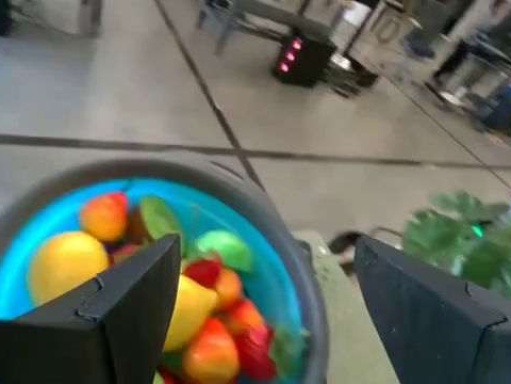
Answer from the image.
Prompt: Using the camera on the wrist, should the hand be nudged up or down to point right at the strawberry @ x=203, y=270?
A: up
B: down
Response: B

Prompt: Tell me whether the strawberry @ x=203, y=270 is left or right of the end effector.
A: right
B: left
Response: B

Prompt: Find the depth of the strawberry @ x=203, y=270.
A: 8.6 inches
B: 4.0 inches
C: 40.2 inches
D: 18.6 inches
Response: A

